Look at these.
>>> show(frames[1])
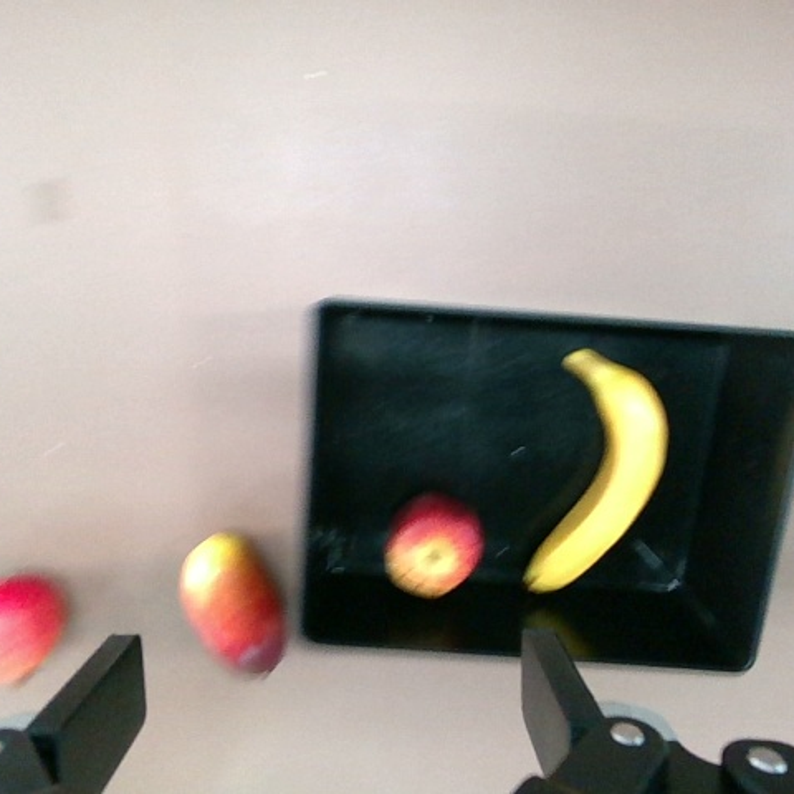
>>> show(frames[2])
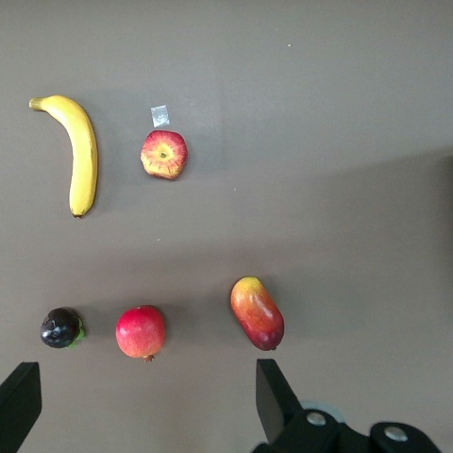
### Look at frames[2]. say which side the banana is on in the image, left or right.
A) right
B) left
B)

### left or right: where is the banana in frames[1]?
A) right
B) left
A)

